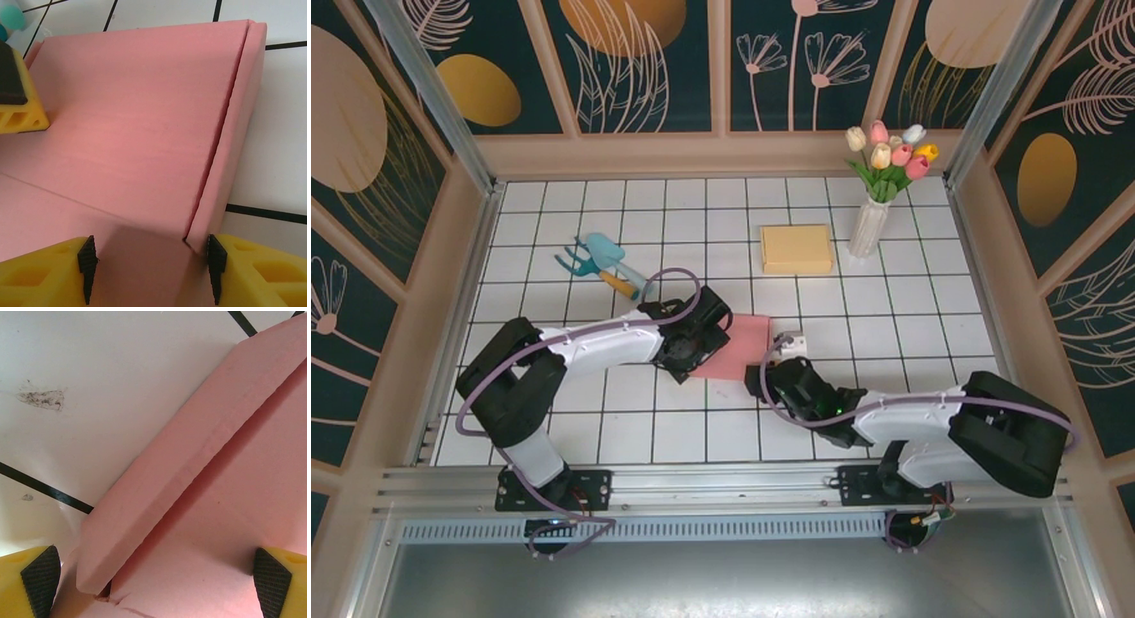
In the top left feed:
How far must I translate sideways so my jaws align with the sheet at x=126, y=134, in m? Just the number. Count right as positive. -0.011
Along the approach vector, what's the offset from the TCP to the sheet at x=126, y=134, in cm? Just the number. 4.1
